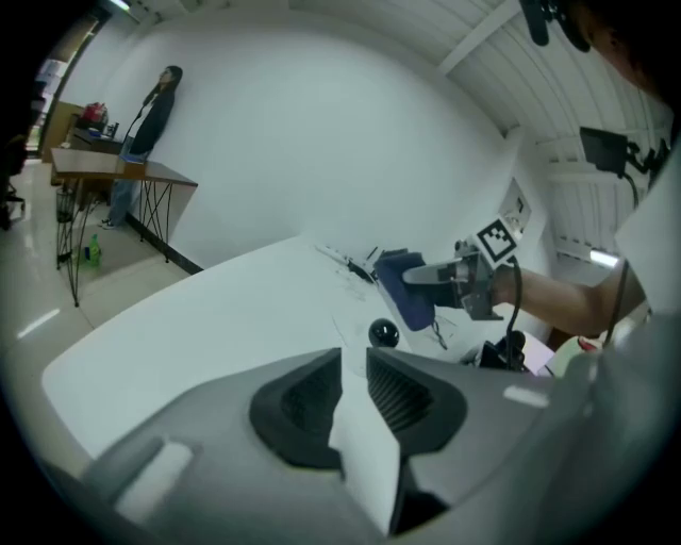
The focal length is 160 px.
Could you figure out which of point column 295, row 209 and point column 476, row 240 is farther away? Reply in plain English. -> That would be point column 295, row 209.
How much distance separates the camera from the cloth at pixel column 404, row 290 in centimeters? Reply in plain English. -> Roughly 25.9 cm.
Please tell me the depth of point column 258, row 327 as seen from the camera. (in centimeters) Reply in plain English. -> It's about 24.7 cm away.
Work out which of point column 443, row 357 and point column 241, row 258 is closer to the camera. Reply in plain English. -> Pretty sure it's point column 241, row 258.
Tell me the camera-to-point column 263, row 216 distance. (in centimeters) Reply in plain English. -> I'd estimate 102.7 cm.
